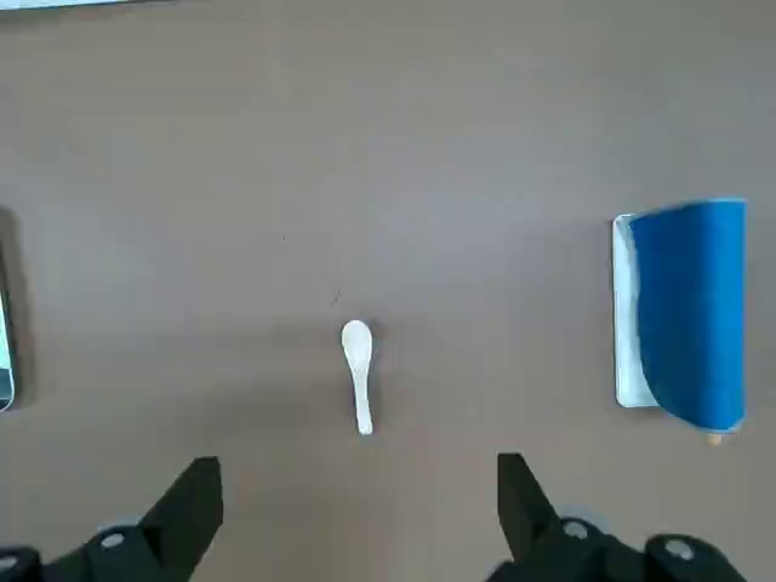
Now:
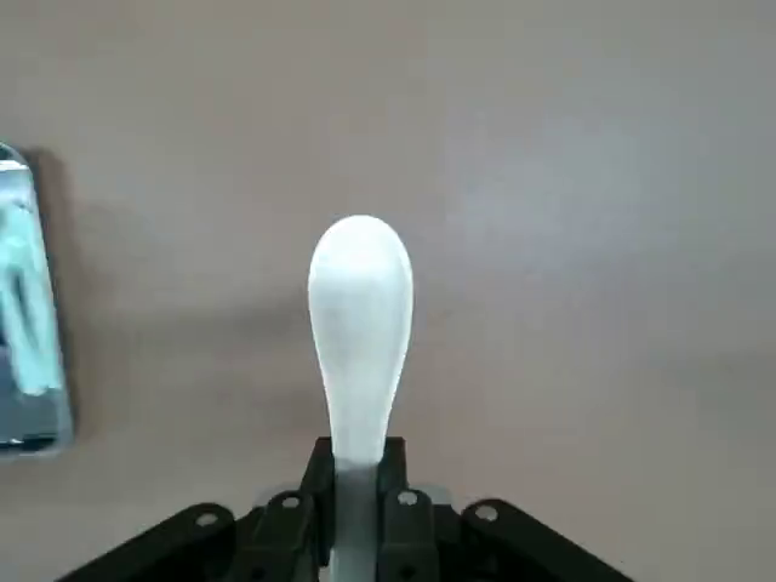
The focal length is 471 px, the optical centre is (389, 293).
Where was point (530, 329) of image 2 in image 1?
[316, 324]
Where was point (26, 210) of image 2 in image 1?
out of view
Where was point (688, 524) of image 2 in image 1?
[417, 449]
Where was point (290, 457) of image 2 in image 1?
[161, 410]
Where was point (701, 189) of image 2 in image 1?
[419, 236]
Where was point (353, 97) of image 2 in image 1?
[201, 173]
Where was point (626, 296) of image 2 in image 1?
[376, 303]
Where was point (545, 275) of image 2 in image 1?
[324, 290]
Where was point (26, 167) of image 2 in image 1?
out of view
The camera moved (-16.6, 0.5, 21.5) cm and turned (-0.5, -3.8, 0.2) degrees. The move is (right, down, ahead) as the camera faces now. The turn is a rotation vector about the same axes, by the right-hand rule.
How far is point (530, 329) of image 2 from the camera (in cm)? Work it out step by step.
Same point in image 1: (316, 324)
Lens distortion: small
Without the rotation = (316, 324) rotated by (0.5, 3.8, -0.2) degrees = (348, 320)
Shift in x = 348 − 530 = -182 px
Pixels from centre = 348 − 389 = -41 px
Depth = (focal length × move right − pixels from centre × move ahead) ÷ shift = (471 × (-16.6) − (-41) × 21.5) ÷ (-182) = (-7818.6 − (-881.5)) ÷ (-182) = -6937.1 ÷ (-182) = 38.1 cm
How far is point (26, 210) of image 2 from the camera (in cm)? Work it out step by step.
Same point in image 1: out of view, so can't triangulate
Depth by eye ≈ 40.2 cm
